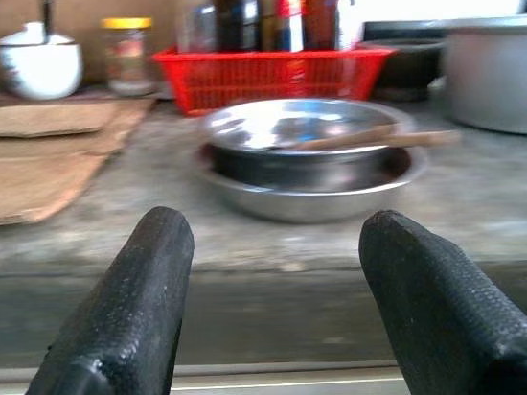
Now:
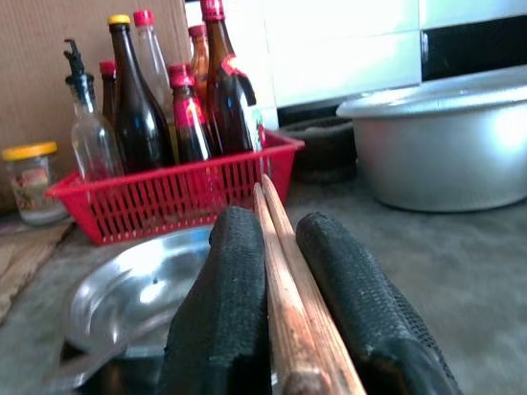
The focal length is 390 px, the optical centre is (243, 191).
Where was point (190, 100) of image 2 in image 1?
out of view
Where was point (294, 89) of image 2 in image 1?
[383, 5]
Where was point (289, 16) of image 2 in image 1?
out of view
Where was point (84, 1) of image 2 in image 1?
out of view
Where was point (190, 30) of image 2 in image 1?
out of view
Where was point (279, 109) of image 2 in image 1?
[367, 23]
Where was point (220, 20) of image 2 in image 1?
out of view
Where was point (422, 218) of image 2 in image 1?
[494, 136]
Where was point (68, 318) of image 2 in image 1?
[209, 134]
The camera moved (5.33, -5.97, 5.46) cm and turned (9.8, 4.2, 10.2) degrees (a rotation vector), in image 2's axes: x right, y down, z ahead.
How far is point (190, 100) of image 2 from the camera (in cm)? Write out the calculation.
Same point in image 1: out of view, so can't triangulate
Depth ≈ 47.6 cm
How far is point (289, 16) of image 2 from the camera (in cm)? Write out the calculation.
Same point in image 1: out of view, so can't triangulate
Depth ≈ 66.5 cm
